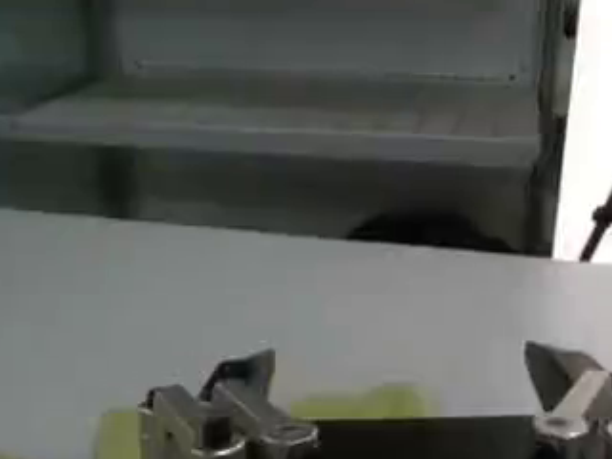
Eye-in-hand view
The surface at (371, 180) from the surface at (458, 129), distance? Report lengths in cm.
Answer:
39.4
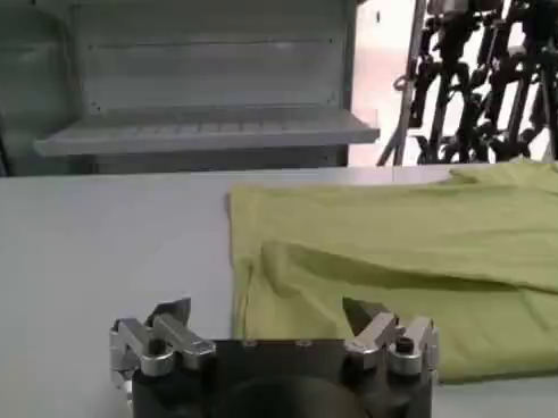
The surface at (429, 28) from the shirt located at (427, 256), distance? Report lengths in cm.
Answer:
107.3
